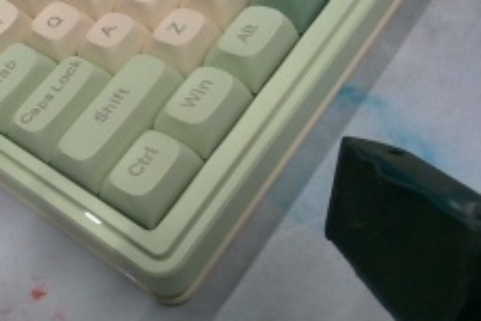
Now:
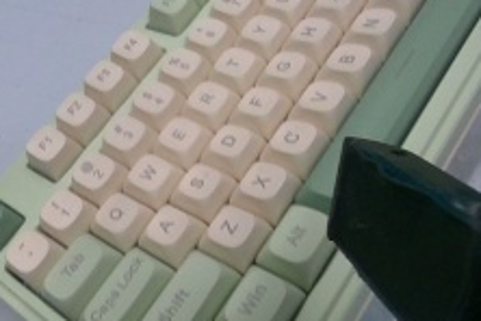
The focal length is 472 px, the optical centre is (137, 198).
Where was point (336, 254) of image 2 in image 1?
[288, 57]
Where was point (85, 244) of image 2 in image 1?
[18, 51]
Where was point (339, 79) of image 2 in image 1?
out of view
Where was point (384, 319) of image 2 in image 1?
[330, 135]
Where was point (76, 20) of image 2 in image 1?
out of view
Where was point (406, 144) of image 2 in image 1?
out of view
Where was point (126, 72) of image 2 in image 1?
out of view
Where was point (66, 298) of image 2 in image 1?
out of view
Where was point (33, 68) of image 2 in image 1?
out of view
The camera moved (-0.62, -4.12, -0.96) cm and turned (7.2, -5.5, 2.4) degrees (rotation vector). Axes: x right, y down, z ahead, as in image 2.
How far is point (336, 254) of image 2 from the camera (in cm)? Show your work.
Match in image 1: (288, 57)
Lens distortion: small
Without the rotation = (288, 57) rotated by (-7.2, 5.5, -2.4) degrees = (329, 109)
Shift in y = 109 - 254 = -145 px
Pixels from centre = 109 - 198 = -89 px
Depth = (focal length * move down - pixels from centre * move ahead) / shift = (472 * (-4.12) - (-89) * (-0.96)) / (-145) = (-1944.64 - 85.44) / (-145) = -2030.08 / (-145) = 14.0 cm
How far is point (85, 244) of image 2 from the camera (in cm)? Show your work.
Match in image 1: (18, 51)
Lens distortion: small
Without the rotation = (18, 51) rotated by (-7.2, 5.5, -2.4) degrees = (63, 120)
Shift in y = 120 - 244 = -124 px
Pixels from centre = 120 - 198 = -78 px
Depth = (focal length * move down - pixels from centre * move ahead) / shift = (472 * (-4.12) - (-78) * (-0.96)) / (-124) = (-1944.64 - 74.88) / (-124) = -2019.52 / (-124) = 16.3 cm
